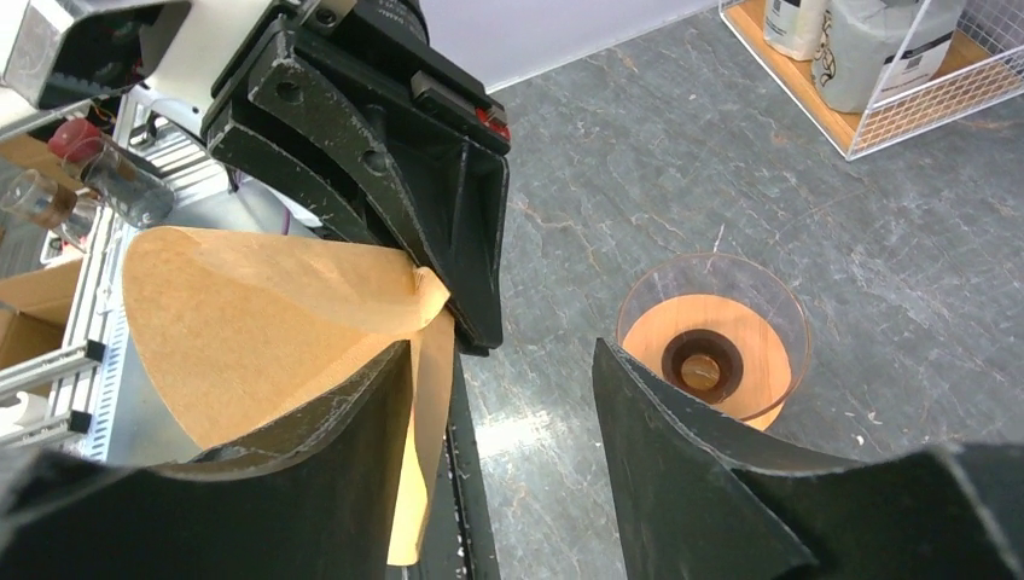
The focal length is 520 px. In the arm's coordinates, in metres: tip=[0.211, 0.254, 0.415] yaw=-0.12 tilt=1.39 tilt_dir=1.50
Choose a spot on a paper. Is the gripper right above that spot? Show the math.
Paper: at (296, 325)
Spot straight below the gripper: (610, 506)
Error right in the image: about -0.054 m
Error up in the image: about 0.006 m
Image right, in the arm's axes = (cos(yaw), sin(yaw)) = (cos(-0.12), sin(-0.12)) = (0.993, -0.120)
Image up, in the arm's axes = (-sin(yaw), cos(yaw)) = (0.120, 0.993)
Move = error right * image right + error up * image up = -0.054 * (0.993, -0.120) + 0.006 * (0.120, 0.993) = (-0.053, 0.012) m
Goal = tip + move = (0.211, 0.254) + (-0.053, 0.012) = (0.158, 0.266) m
Distance to move = sqrt((-0.053)^2 + 0.012^2) = 0.054 m
Lined up (within 0.02 m)? 0.054 >= 0.02, so no
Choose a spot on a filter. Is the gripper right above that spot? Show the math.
Filter: at (713, 320)
Spot straight below the gripper: (610, 506)
Error right in the image: about 0.101 m
Error up in the image: about 0.116 m
Image right, in the arm's axes = (cos(yaw), sin(yaw)) = (cos(-0.12), sin(-0.12)) = (0.993, -0.120)
Image up, in the arm's axes = (-sin(yaw), cos(yaw)) = (0.120, 0.993)
Move = error right * image right + error up * image up = 0.101 * (0.993, -0.120) + 0.116 * (0.120, 0.993) = (0.114, 0.103) m
Goal = tip + move = (0.211, 0.254) + (0.114, 0.103) = (0.325, 0.357) m
Distance to move = sqrt(0.114^2 + 0.103^2) = 0.154 m
Lined up (within 0.02 m)? 0.154 >= 0.02, so no
